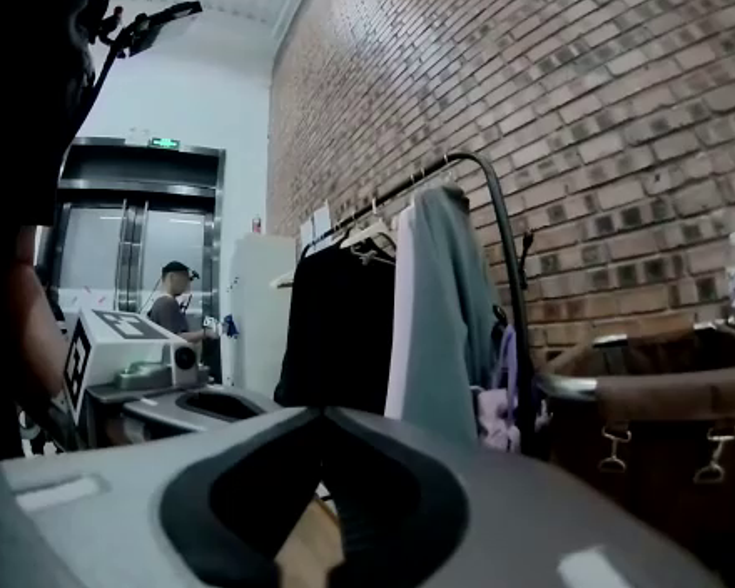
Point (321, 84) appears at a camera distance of 161 cm.
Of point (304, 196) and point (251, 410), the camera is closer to point (251, 410).
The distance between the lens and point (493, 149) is 70 cm.
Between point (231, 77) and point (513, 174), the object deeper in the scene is point (231, 77).
